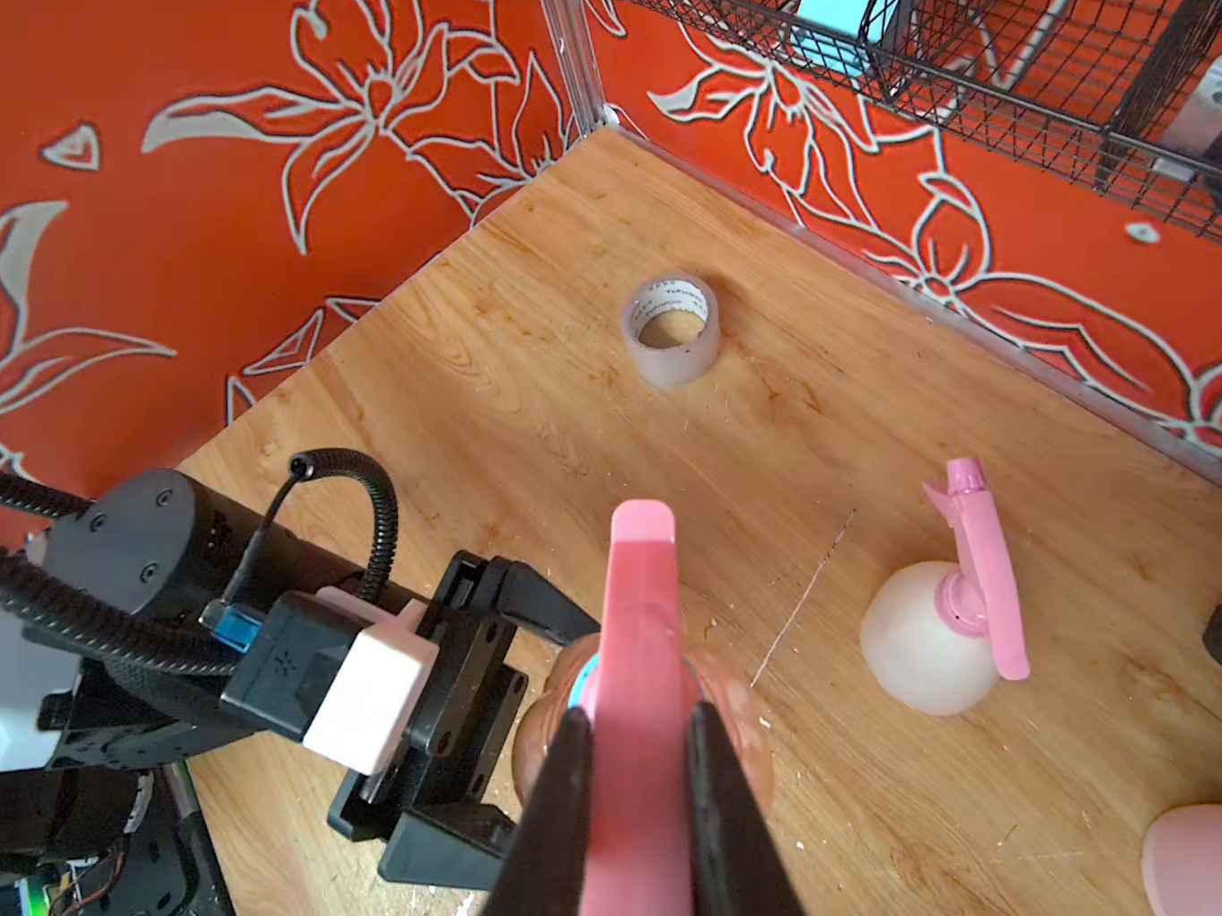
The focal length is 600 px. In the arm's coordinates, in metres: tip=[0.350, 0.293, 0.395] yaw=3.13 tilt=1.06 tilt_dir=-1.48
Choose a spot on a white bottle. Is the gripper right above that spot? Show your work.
White bottle: pixel (927, 652)
Where the gripper would land: (645, 738)
Offset right in the picture ≈ 0.112 m
Offset up in the picture ≈ 0.065 m
Picture right, in the arm's axes = (cos(yaw), sin(yaw)) = (cos(3.13), sin(3.13)) = (-1.000, 0.012)
Picture up, in the arm's axes = (-sin(yaw), cos(yaw)) = (-0.012, -1.000)
Move = offset right * picture right + offset up * picture up = 0.112 * (-1.000, 0.012) + 0.065 * (-0.012, -1.000) = (-0.113, -0.064) m
New position = tip + move = (0.350, 0.293) + (-0.113, -0.064) = (0.237, 0.229) m
Distance to move = sqrt((-0.113)^2 + (-0.064)^2) = 0.130 m
Lined up (within 0.02 m)? 0.130 >= 0.02, so no
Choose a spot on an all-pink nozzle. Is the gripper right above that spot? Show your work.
All-pink nozzle: pixel (977, 560)
Where the gripper would land: (645, 738)
Offset right in the picture ≈ 0.121 m
Offset up in the picture ≈ 0.084 m
Picture right, in the arm's axes = (cos(yaw), sin(yaw)) = (cos(3.13), sin(3.13)) = (-1.000, 0.012)
Picture up, in the arm's axes = (-sin(yaw), cos(yaw)) = (-0.012, -1.000)
Move = offset right * picture right + offset up * picture up = 0.121 * (-1.000, 0.012) + 0.084 * (-0.012, -1.000) = (-0.122, -0.083) m
New position = tip + move = (0.350, 0.293) + (-0.122, -0.083) = (0.228, 0.210) m
Distance to move = sqrt((-0.122)^2 + (-0.083)^2) = 0.148 m
Lined up (within 0.02 m)? 0.148 >= 0.02, so no
